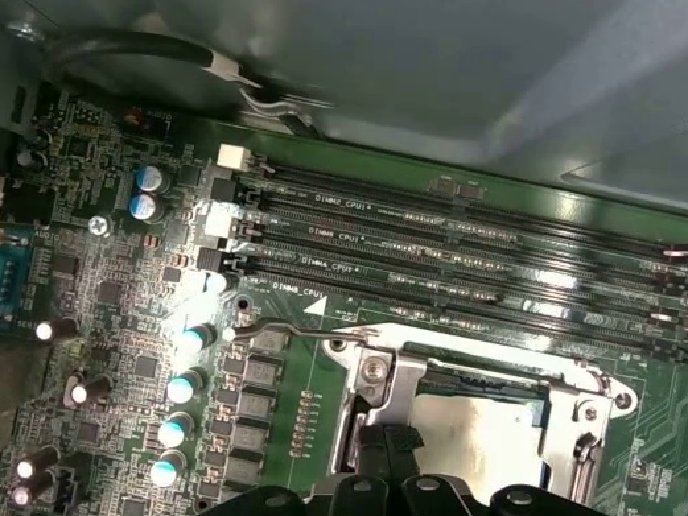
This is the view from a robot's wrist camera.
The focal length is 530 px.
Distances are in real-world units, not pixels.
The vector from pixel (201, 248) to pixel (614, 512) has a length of 156 mm.
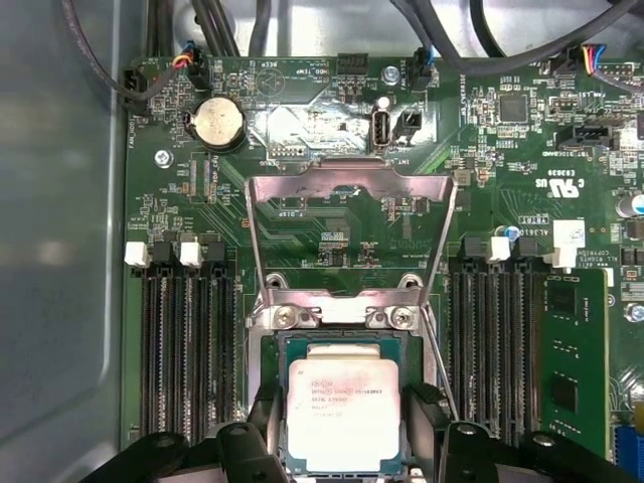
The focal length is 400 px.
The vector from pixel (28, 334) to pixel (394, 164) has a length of 140 mm.
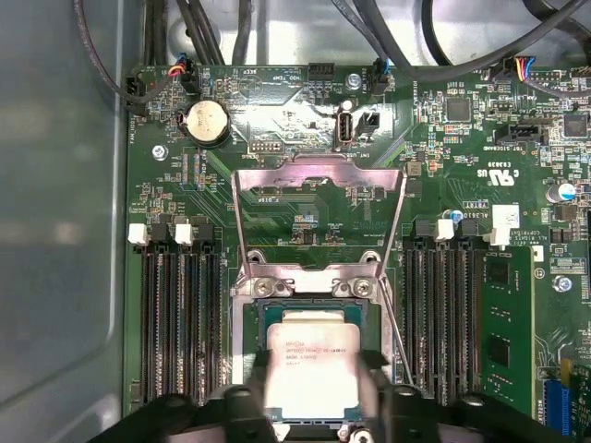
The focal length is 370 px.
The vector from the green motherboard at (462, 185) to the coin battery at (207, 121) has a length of 127 mm.
